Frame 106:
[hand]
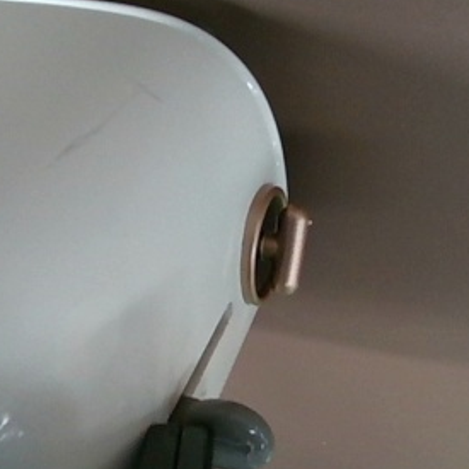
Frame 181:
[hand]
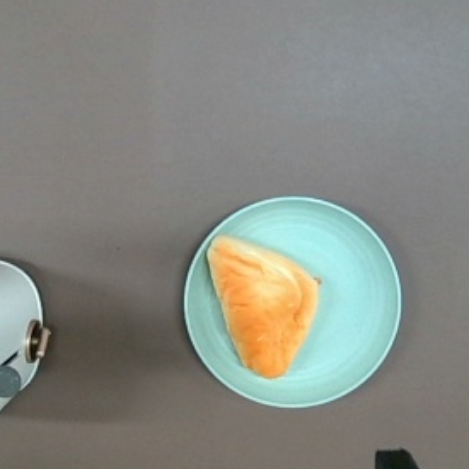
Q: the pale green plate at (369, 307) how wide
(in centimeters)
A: 20.3 cm.
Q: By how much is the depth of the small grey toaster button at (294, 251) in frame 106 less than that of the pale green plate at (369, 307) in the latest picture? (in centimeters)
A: 40.7 cm.
